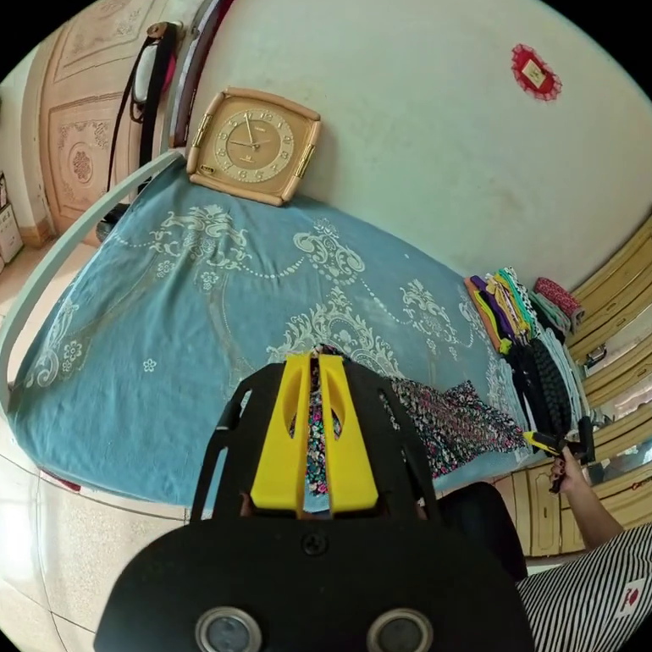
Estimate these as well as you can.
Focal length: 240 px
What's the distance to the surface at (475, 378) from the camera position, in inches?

38.8

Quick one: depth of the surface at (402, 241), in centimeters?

142.5

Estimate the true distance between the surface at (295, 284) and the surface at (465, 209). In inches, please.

48.1

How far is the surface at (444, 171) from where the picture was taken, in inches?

43.1

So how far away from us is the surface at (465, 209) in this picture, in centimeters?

126.0

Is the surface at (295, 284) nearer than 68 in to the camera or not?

yes

